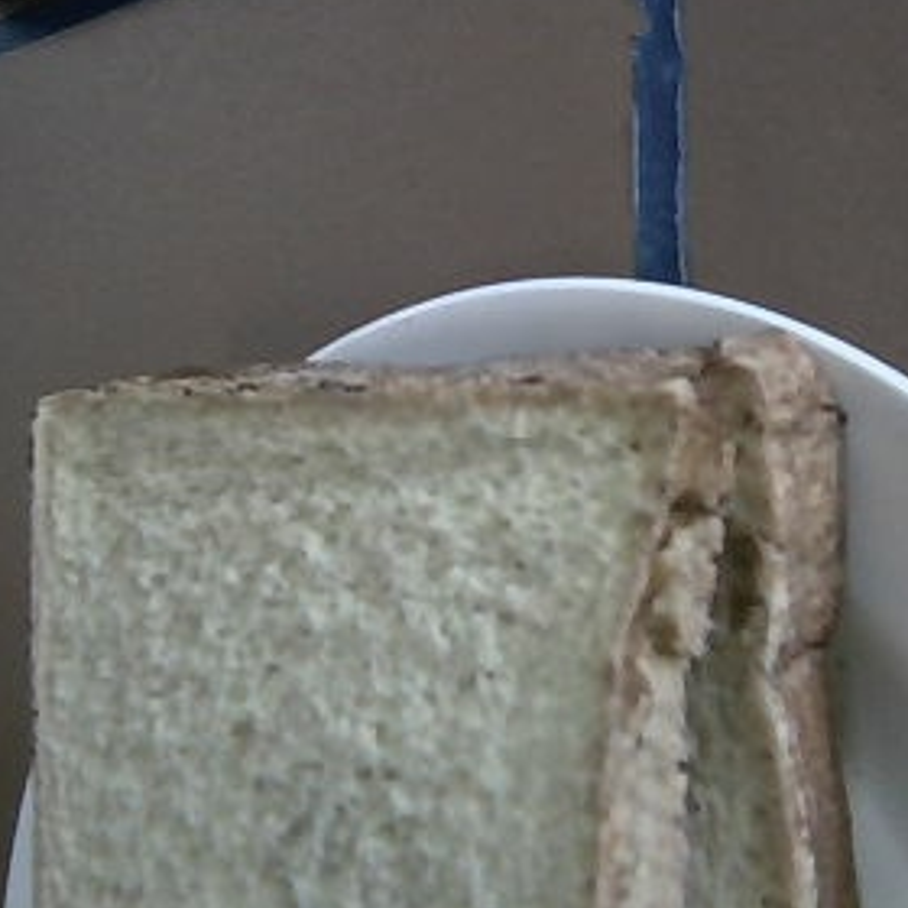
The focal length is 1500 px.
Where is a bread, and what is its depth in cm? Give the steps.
Location: (377, 621)
Opposite edges: (37, 732), (792, 732)
Size in the image = 792 − 37 = 755 px
Actual size ≈ 9.2 cm
Depth = focal length × actual size ÷ size in the image = 1500 × 9.2 ÷ 755 = 18.3 cm
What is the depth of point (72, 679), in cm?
18.5
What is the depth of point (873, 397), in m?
0.184
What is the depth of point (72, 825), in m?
0.184
